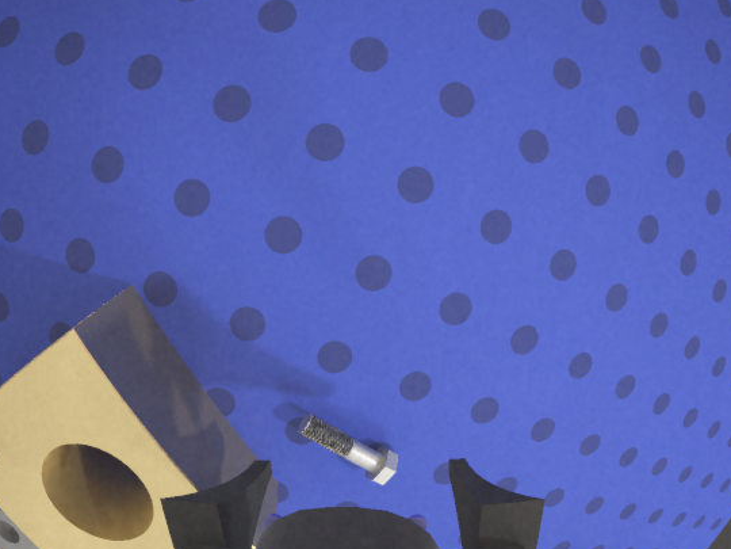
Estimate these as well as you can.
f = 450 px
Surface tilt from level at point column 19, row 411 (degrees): 0
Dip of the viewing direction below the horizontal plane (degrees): 75
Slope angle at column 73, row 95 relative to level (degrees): 0
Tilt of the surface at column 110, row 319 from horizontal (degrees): 90
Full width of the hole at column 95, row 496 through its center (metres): 0.05
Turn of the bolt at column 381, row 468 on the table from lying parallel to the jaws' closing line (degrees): 40
